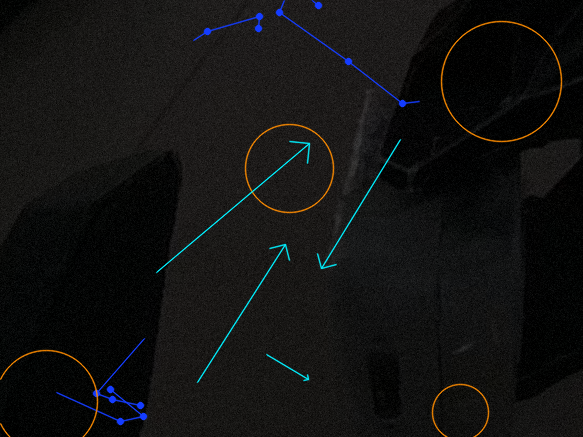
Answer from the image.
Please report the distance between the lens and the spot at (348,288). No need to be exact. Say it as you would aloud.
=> Ten centimetres.
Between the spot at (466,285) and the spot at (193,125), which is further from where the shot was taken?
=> The spot at (193,125).
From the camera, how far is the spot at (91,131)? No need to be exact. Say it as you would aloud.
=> Forty-two centimetres.
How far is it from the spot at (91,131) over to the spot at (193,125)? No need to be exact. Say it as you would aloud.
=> Five centimetres.
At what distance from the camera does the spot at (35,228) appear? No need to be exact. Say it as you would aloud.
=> Eight centimetres.
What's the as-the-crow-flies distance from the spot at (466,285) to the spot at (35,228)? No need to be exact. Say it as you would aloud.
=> Five centimetres.
